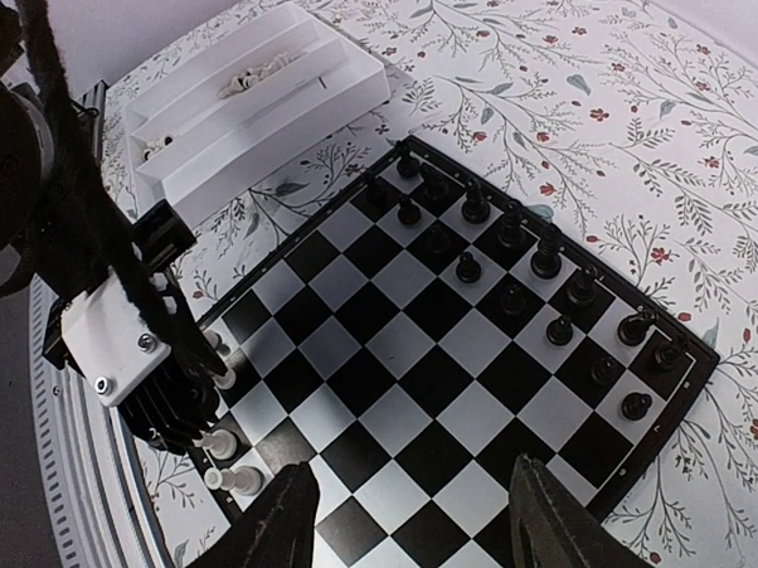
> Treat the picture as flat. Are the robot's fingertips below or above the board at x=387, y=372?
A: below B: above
A
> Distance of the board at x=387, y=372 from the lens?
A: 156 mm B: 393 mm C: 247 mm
C
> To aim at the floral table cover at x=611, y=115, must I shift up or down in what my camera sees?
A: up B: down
A
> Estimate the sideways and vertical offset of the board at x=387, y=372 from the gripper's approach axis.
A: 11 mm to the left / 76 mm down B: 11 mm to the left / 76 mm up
A
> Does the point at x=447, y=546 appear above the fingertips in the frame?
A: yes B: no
B
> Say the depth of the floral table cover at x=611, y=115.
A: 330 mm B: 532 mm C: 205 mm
A
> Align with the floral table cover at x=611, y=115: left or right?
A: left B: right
B
